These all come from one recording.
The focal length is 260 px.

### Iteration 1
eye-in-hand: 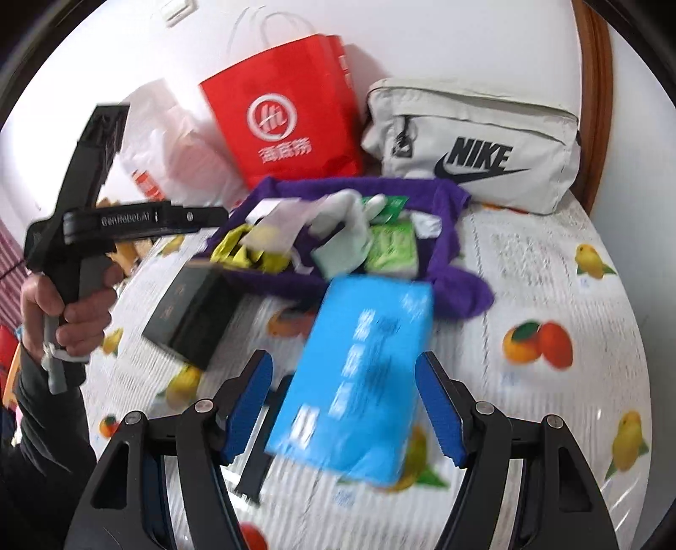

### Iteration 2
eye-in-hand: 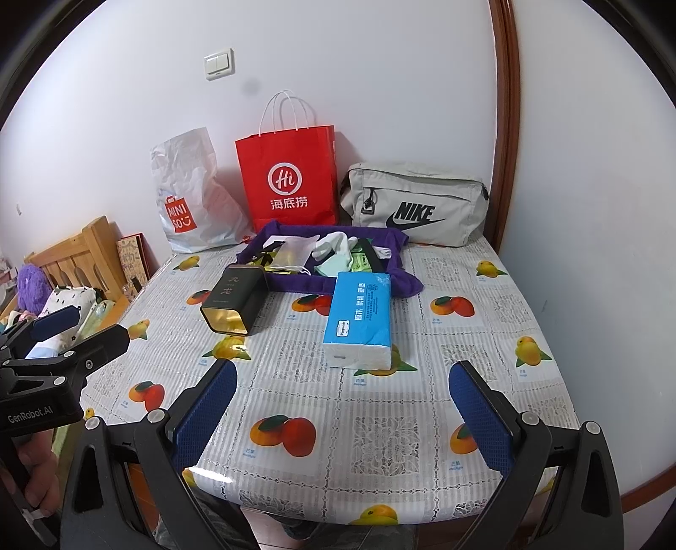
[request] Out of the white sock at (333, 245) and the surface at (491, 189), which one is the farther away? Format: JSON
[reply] {"result": "surface at (491, 189)"}
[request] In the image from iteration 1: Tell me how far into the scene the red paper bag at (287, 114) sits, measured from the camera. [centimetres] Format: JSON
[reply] {"result_cm": 33.6}
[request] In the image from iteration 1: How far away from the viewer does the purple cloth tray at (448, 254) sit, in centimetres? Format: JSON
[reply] {"result_cm": 25.0}
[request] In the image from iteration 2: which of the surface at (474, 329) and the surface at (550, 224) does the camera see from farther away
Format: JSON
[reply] {"result": "surface at (550, 224)"}
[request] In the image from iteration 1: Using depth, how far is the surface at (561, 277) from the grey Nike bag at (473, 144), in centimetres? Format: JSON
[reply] {"result_cm": 20.3}
